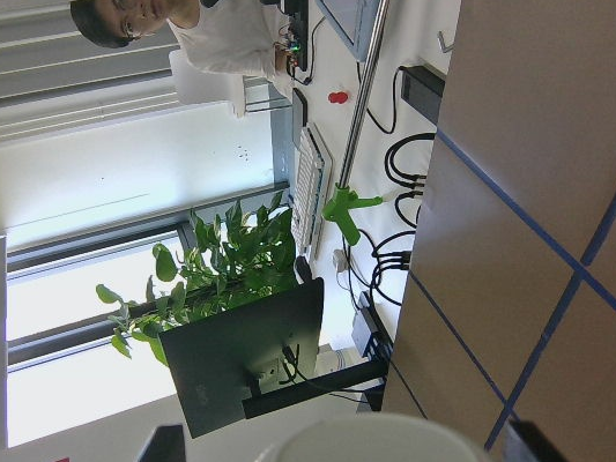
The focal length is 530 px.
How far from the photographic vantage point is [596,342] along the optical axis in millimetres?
478

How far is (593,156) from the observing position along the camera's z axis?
0.43m

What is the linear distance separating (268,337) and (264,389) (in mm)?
197

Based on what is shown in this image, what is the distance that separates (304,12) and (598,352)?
87.1 centimetres

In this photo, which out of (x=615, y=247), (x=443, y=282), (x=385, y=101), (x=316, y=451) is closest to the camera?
(x=316, y=451)

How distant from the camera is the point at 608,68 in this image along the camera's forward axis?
396 millimetres

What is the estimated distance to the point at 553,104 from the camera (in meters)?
0.46

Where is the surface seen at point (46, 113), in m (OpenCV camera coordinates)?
(-1.574, -0.707, 3.217)

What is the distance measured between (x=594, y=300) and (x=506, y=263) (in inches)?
4.52

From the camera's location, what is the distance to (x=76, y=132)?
10.953 ft

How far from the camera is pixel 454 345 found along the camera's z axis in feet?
2.40

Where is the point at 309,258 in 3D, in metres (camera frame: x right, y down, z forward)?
(0.003, 0.077, 1.517)

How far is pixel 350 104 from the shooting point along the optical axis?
1.01m

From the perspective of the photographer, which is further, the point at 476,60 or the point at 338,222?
the point at 338,222

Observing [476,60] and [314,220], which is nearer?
[476,60]

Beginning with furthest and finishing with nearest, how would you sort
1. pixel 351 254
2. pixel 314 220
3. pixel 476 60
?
pixel 314 220 → pixel 351 254 → pixel 476 60

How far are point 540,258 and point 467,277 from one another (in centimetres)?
14.0

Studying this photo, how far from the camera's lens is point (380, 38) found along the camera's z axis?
758 millimetres

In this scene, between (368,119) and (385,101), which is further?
(368,119)

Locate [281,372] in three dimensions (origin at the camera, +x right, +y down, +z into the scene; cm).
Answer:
(-5.8, 30.9, 116.2)

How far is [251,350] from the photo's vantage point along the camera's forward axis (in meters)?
1.06

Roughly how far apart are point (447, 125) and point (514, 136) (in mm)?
110

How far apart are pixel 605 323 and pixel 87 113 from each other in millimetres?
3366
